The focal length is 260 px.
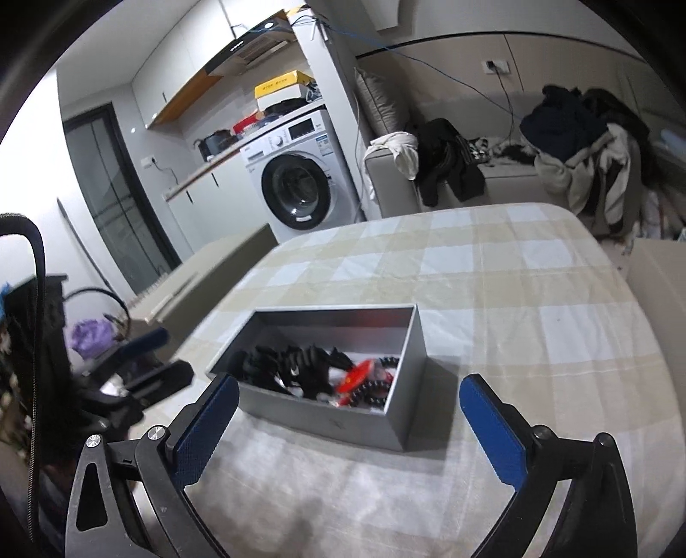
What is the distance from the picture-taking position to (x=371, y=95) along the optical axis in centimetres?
106.2

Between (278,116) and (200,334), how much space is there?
4.772ft

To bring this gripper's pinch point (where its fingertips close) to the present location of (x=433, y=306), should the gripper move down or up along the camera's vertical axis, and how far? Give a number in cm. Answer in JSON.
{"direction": "up", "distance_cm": 2.7}

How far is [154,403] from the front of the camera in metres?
0.113

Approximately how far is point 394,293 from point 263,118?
1717 millimetres

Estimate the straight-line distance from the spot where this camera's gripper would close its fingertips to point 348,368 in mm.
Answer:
129

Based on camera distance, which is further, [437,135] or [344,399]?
[437,135]

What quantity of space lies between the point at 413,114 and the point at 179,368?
1741 millimetres

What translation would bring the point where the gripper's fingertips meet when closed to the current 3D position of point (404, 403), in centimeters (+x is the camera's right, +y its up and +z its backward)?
(3.6, -3.6, -4.2)

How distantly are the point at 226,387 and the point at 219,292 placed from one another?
0.542 metres

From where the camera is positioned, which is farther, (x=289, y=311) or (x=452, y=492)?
(x=289, y=311)

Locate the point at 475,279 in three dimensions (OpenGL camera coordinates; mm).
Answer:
(156, 24, -304)

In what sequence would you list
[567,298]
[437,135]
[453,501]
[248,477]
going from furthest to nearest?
[437,135] > [567,298] > [248,477] > [453,501]

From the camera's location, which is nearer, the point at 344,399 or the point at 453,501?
the point at 453,501

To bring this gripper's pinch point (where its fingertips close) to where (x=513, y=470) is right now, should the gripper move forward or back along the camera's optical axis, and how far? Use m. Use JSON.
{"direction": "back", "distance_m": 0.074}

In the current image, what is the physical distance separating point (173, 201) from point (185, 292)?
80.73 inches

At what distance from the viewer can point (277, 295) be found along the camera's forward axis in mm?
442

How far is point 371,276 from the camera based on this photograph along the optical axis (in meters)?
0.390

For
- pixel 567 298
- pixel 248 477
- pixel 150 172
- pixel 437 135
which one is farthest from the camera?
pixel 150 172

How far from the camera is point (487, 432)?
7.7cm

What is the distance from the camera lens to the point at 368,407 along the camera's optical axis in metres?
0.211

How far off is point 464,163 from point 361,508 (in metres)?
1.249

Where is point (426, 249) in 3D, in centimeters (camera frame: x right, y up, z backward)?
(12.0, 7.7, -40.1)

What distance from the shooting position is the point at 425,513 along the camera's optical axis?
12.8 centimetres

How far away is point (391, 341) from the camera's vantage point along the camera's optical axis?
0.240 m

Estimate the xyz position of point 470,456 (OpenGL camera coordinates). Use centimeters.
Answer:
(8.5, -11.3, -15.1)

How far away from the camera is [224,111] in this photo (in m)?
1.702
